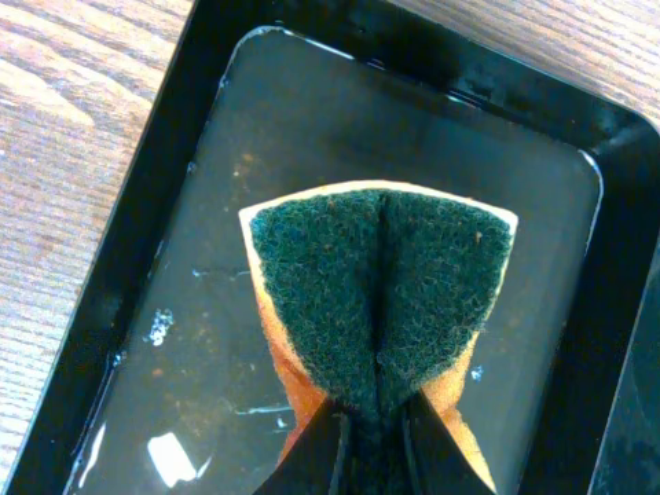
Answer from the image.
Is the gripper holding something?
Yes, the gripper is pinching a sponge.
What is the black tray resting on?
The black tray is resting on a surface with a wood-grain pattern.
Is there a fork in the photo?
No, there is no fork in view.
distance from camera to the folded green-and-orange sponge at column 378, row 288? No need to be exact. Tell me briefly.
9 cm.
